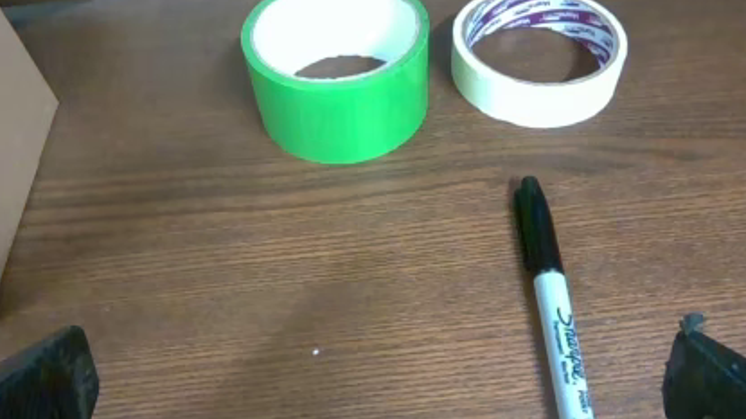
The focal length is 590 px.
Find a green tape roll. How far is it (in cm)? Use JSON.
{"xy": [337, 119], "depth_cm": 26.4}
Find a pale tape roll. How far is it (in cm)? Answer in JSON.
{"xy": [527, 103], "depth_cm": 28.7}
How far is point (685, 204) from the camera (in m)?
0.26
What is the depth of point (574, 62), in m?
0.33
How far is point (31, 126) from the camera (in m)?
0.30
